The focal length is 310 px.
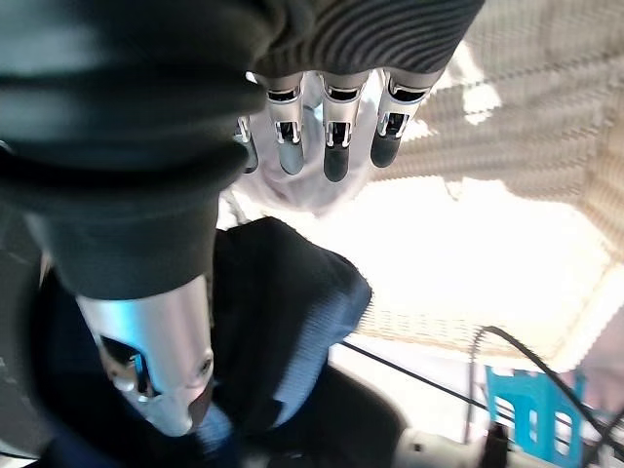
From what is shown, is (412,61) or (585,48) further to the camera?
(585,48)

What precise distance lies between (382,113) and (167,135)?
112mm

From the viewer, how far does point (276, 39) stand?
0.06 m

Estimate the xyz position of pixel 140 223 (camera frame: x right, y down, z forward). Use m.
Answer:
(-0.029, -0.005, 0.056)

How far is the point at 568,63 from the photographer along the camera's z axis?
19.8 centimetres

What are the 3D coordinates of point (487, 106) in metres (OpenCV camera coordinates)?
(0.143, -0.107, 0.232)

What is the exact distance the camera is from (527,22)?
0.19m

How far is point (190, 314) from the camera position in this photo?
0.07 metres

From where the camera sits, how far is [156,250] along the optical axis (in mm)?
61

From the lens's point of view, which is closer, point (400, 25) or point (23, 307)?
point (400, 25)

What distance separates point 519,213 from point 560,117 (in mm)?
88

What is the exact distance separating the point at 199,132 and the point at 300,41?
3.5cm

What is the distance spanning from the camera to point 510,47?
0.664ft

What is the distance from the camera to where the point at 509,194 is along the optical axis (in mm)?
274

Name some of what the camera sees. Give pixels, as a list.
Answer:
- white garment (293,190)

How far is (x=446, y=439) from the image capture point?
0.20 meters

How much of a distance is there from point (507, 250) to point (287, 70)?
1.045ft

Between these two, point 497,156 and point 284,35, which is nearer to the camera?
point 284,35
